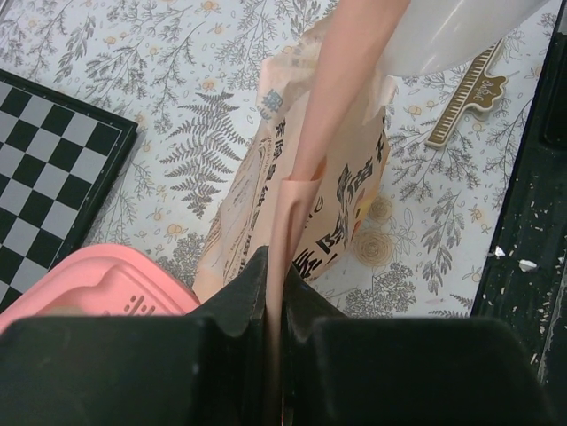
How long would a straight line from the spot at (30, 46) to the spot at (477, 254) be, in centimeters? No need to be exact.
~63 centimeters

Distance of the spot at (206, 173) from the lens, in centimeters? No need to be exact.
~41 centimeters

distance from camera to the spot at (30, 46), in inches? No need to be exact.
~19 inches

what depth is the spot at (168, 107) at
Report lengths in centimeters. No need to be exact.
~43 centimeters

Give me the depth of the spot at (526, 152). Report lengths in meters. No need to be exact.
~0.36 meters

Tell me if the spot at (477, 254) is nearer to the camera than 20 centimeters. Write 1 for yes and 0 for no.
0

